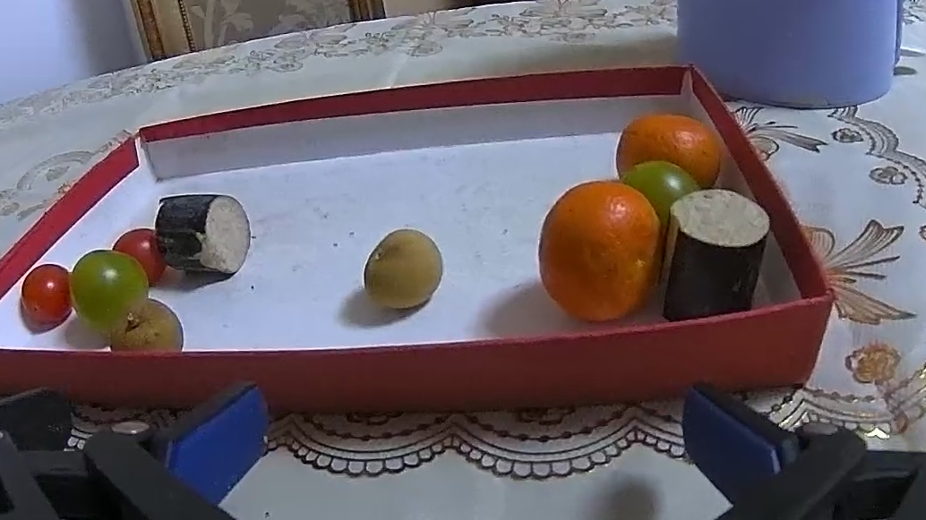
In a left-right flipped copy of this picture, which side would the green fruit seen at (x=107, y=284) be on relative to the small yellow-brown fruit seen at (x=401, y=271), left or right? right
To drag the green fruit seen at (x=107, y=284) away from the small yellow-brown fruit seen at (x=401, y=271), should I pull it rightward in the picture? no
